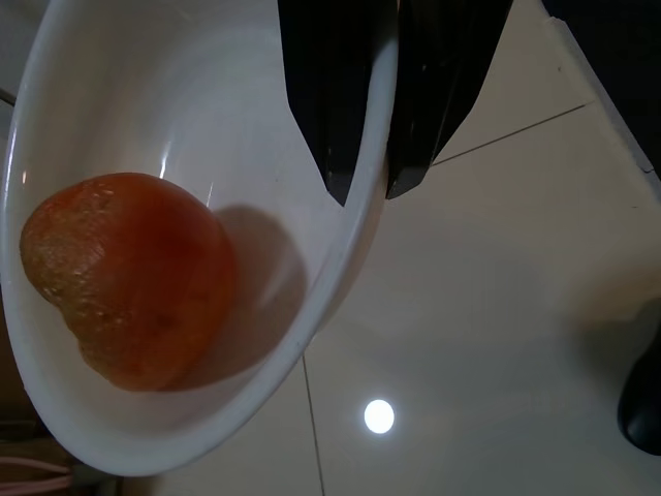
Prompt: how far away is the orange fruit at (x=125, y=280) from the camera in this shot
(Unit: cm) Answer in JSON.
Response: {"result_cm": 10.9}

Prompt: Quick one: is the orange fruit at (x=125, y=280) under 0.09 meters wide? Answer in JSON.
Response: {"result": true}

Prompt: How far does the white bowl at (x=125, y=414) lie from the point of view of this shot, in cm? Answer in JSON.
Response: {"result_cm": 11.9}

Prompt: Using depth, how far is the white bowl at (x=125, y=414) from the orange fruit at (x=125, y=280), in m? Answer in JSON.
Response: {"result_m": 0.042}

